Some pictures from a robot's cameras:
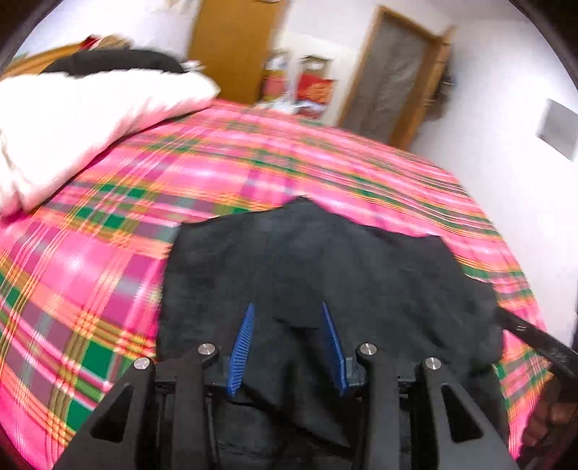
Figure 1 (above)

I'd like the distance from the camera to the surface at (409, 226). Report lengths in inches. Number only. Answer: 18.1
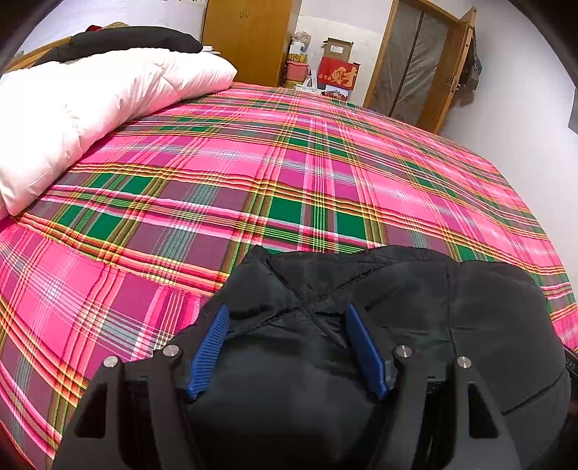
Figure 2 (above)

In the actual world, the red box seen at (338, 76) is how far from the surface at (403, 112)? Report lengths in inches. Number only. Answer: 43.0
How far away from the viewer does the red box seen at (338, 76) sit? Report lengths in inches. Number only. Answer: 68.0
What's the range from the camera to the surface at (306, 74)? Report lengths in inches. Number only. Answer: 67.0
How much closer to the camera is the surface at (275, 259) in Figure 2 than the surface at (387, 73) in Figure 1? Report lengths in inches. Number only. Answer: 70.0
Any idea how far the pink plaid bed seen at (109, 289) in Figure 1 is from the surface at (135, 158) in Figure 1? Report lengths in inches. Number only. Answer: 13.8
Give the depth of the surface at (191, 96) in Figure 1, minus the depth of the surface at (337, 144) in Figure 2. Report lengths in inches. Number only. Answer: 8.2
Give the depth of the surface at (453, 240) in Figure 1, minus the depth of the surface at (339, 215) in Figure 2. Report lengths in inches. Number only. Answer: 9.6
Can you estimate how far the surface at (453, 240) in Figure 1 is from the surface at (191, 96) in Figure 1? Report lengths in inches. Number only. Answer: 38.8
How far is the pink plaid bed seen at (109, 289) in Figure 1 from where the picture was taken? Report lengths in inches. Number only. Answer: 7.8
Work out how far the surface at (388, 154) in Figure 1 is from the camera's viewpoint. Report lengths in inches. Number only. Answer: 35.7
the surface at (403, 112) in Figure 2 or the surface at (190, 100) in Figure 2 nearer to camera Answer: surface at (190, 100) in Figure 2
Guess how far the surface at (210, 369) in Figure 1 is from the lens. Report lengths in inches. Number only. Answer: 2.6
